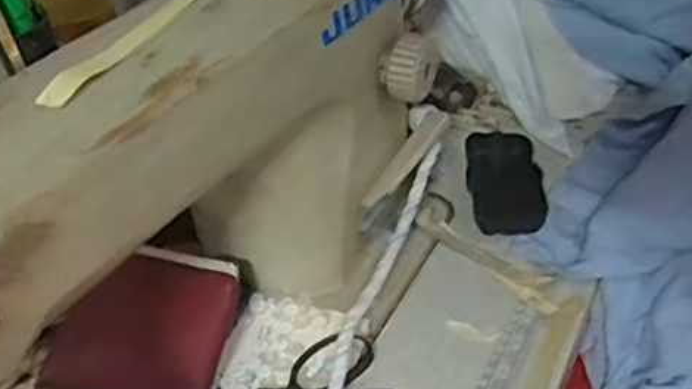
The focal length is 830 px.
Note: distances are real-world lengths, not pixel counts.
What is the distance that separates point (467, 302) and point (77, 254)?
0.292m

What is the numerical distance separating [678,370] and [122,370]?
326 mm

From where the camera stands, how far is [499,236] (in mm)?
585

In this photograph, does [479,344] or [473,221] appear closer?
[479,344]

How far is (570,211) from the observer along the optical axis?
2.026 feet

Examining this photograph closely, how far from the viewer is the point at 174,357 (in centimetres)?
47.7

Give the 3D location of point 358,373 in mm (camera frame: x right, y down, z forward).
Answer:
(8, 108, 501)

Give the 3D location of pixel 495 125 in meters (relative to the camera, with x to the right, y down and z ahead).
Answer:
(0.130, -0.059, 0.716)

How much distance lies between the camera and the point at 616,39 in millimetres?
752

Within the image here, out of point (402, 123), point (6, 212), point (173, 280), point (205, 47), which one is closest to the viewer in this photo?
point (6, 212)

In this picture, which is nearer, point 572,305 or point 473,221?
point 572,305

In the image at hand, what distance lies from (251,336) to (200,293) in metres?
0.047

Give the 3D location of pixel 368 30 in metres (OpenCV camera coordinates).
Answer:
(0.014, -0.099, 0.497)

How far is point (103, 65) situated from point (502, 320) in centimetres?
30.1

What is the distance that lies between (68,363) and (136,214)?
7.50 inches

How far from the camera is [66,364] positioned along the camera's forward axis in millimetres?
490

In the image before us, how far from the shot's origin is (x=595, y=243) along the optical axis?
562 millimetres

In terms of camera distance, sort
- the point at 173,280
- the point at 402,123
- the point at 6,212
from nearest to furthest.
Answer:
the point at 6,212, the point at 173,280, the point at 402,123

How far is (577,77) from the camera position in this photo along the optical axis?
730mm

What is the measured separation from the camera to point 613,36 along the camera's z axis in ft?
2.463

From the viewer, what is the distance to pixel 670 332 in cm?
50.2

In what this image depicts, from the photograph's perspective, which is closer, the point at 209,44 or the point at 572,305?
the point at 209,44

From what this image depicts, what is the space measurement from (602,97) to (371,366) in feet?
1.206
